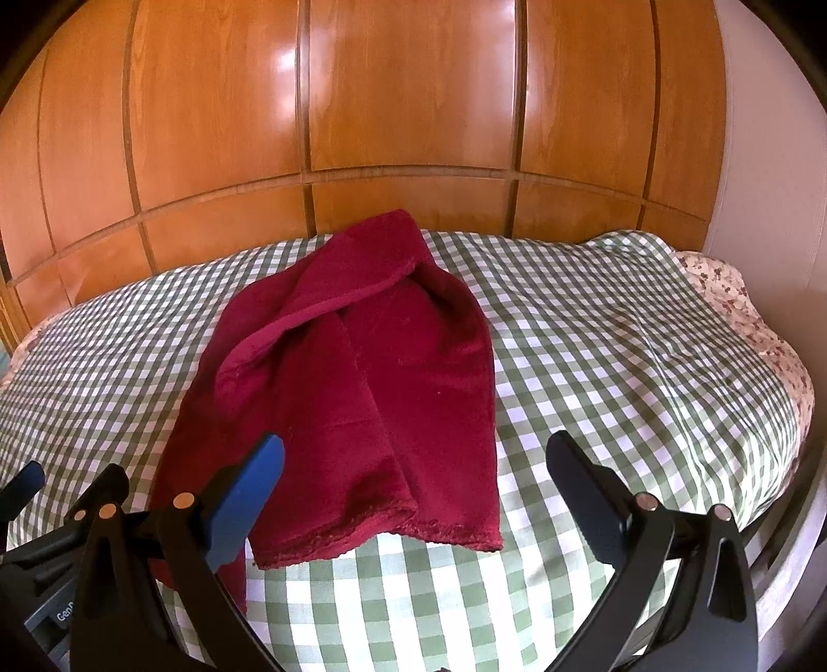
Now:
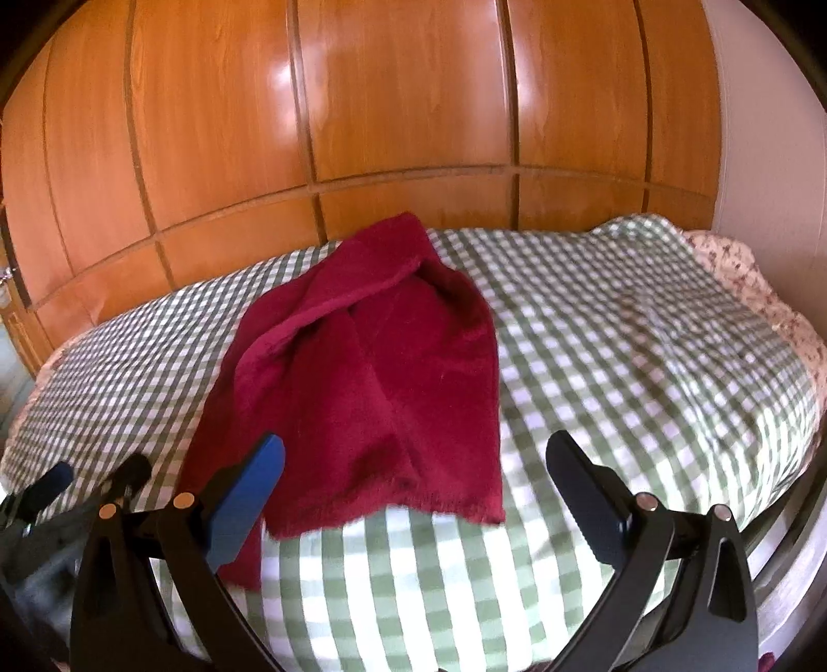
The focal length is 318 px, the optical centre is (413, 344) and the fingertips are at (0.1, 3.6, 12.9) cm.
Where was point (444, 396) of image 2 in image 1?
[440, 414]
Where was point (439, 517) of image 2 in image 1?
[434, 543]
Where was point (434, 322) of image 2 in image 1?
[428, 330]
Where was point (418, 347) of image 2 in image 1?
[412, 357]
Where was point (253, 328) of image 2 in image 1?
[236, 324]
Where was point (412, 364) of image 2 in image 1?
[406, 375]
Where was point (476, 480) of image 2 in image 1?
[473, 506]
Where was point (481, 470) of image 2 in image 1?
[478, 494]
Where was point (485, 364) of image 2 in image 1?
[480, 379]
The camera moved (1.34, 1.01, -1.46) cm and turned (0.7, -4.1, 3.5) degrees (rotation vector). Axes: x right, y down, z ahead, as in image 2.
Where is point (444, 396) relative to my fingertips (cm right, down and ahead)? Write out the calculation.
In image 1: (440, 414)
Lens distortion: small
Corrected for the turn = (440, 414) rotated by (-0.7, 4.1, -3.5) degrees = (468, 416)
Disparity in x = 468 - 444 = 24 px
Pixels from centre = 468 - 413 = 55 px
Depth = (focal length * move right - pixels from centre * move ahead) / disparity = (318 * 1.34 - 55 * (-1.46)) / 24 = (426.12 - (-80.3)) / 24 = 506.42 / 24 = 21.1 cm
Right of the camera = (x - centre x) * depth / focal length = (444 - 413) * 21.1 / 318 = 2.1 cm
Down from the camera = (y - centre y) * depth / focal length = (396 - 344) * 21.1 / 318 = 3.5 cm
Offset = (right, down, depth) - fingertips = (2.1, 3.5, 21.1) - (0.1, 3.6, 12.9) = (2.0, -0.1, 8.2) cm
Between the fingers? no
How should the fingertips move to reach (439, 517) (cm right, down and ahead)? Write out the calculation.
In image 1: (434, 543)
Lens distortion: significant, but it mostly cancels in the depth
Corrected for the turn = (434, 543) rotated by (-0.7, 4.1, -3.5) degrees = (470, 548)
Disparity in x = 470 - 439 = 31 px
Pixels from centre = 470 - 413 = 57 px
Depth = (focal length * move right - pixels from centre * move ahead) / disparity = (318 * 1.34 - 57 * (-1.46)) / 31 = (426.12 - (-83.22)) / 31 = 509.34 / 31 = 16.4 cm
Right of the camera: about 1.5 cm
Down from the camera: about 10.0 cm
Offset = (right, down, depth) - fingertips = (1.5, 10.0, 16.4) - (0.1, 3.6, 12.9) = (1.4, 6.4, 3.5) cm
Between the fingers? no
